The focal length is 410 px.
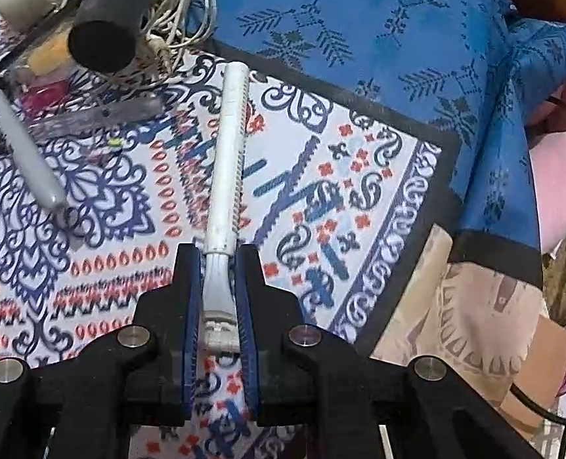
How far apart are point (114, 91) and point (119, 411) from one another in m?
0.139

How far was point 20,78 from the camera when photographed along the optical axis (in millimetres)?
148

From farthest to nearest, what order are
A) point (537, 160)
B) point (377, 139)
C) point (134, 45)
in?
1. point (537, 160)
2. point (377, 139)
3. point (134, 45)

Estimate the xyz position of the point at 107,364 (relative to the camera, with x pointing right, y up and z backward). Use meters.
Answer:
(-0.032, -0.027, -0.070)

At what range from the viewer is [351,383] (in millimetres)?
72

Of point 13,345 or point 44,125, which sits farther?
point 44,125

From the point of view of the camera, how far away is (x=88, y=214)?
144mm

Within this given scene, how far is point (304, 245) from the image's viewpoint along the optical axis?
0.450ft

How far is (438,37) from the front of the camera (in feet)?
0.506

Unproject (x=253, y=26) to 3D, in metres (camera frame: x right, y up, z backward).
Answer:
(-0.011, 0.088, -0.160)

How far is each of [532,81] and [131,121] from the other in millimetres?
200

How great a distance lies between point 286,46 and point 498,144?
0.341 ft

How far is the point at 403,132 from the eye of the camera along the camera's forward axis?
0.475 feet

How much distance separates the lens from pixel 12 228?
0.143 m

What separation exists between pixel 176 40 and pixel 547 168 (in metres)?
0.227

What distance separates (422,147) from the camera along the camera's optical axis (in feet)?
0.469

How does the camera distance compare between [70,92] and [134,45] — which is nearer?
[134,45]

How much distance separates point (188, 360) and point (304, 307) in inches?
2.36

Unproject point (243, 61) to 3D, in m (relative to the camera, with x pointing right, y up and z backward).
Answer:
(-0.015, 0.069, -0.156)

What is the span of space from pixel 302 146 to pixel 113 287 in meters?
0.086

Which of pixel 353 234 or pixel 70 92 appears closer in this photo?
pixel 353 234

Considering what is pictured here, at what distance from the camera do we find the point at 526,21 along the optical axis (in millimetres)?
213

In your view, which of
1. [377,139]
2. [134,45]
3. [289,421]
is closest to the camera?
[289,421]
